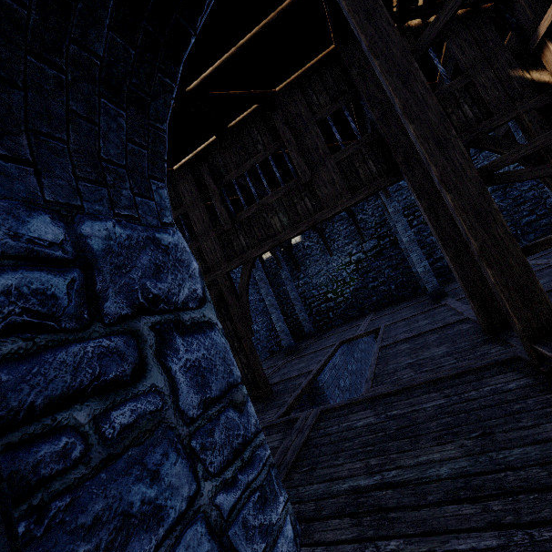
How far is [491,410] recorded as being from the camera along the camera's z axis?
2689mm

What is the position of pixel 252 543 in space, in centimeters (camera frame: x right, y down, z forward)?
(-11, 132, 143)

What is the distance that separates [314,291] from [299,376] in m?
10.8

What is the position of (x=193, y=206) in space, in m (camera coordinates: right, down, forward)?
(-1.97, -1.66, 6.99)

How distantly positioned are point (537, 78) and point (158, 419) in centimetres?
669

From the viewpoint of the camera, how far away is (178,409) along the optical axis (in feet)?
4.56

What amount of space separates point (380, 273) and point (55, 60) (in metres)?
16.6

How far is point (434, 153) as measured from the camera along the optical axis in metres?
3.21

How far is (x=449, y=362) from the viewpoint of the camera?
13.9 feet

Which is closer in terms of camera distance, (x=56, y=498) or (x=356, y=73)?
(x=56, y=498)

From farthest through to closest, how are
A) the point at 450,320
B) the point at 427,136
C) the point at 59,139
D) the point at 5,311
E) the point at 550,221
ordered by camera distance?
the point at 550,221 → the point at 450,320 → the point at 427,136 → the point at 59,139 → the point at 5,311

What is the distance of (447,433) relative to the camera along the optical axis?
2623 mm

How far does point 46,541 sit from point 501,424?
3.06 m

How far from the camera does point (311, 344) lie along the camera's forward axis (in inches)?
515

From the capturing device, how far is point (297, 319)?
18.5 meters

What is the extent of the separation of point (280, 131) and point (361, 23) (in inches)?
107

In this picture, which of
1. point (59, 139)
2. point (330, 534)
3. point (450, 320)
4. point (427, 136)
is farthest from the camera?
point (450, 320)

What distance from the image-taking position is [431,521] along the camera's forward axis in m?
1.81

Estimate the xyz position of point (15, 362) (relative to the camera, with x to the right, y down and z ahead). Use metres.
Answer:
(-0.84, 0.28, 0.94)

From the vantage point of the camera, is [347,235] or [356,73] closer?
[356,73]

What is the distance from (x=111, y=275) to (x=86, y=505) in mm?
890

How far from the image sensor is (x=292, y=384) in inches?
275

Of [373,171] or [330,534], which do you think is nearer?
[330,534]
